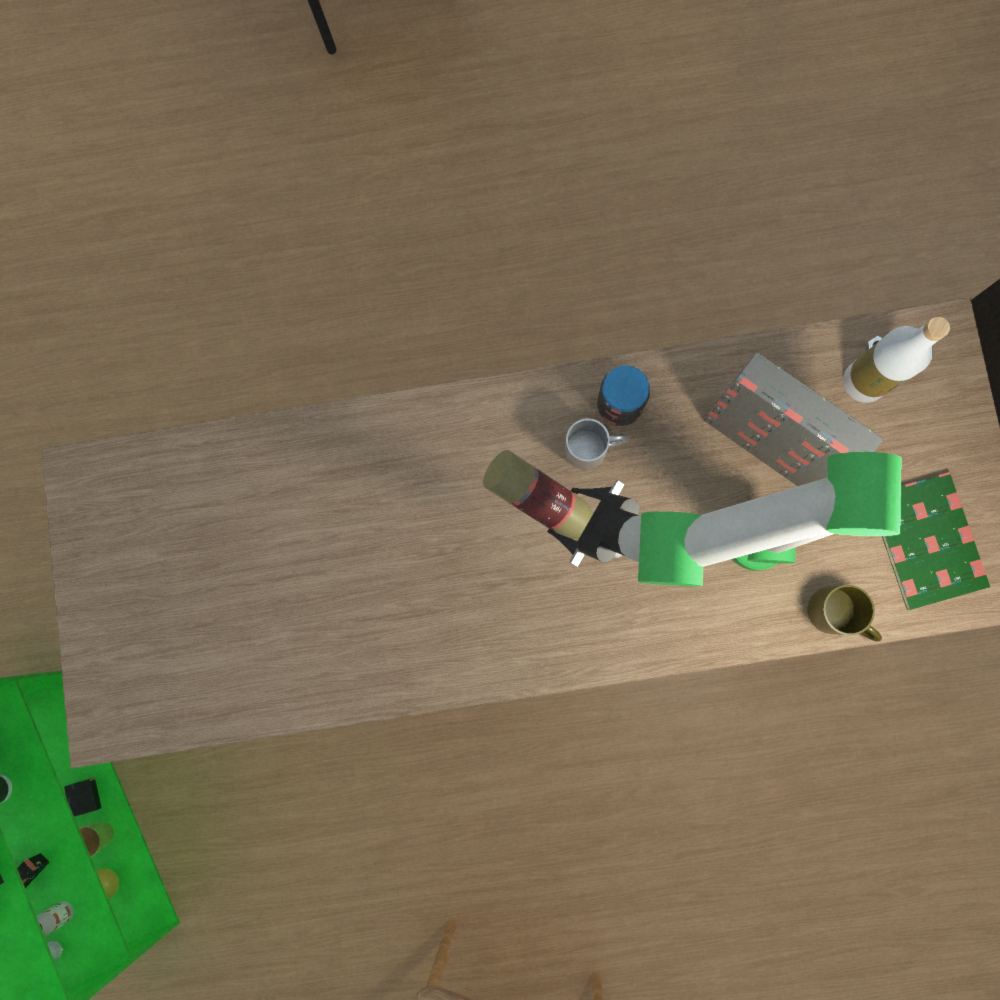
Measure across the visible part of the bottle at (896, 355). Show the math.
Real size ≈ 7.2 cm
Opposite edges: (884, 337), (910, 377)
Apparent size = sqrt((910 - 884)^2 + (377 - 337)^2) = 48 px
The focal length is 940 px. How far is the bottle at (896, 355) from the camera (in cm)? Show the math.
Depth = focal length * real size / apparent size = 940 * 7.2 / 48 = 141.0 cm
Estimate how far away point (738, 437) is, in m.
1.566
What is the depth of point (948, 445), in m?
1.587
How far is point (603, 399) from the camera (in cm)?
152.6
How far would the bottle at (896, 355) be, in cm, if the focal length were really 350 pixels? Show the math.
Depth = focal length * real size / apparent size = 350 * 7.2 / 48 = 52.5 cm
